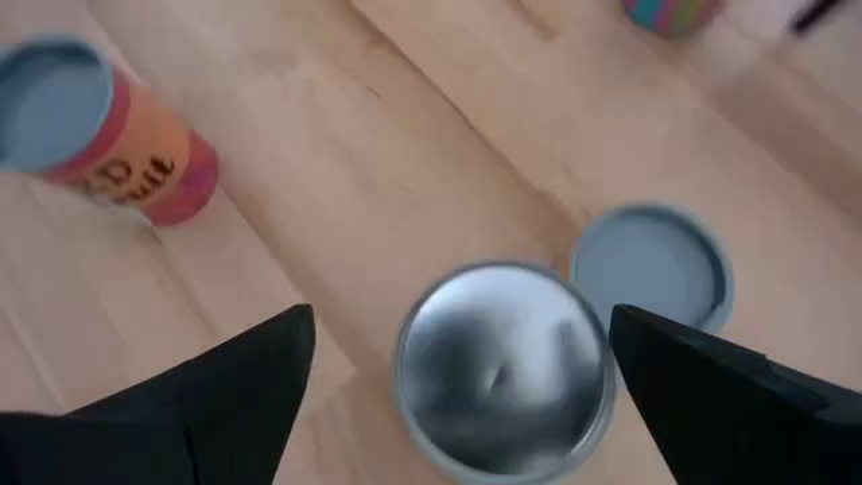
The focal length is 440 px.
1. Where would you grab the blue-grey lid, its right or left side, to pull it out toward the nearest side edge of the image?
right
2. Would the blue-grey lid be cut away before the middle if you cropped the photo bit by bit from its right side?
yes
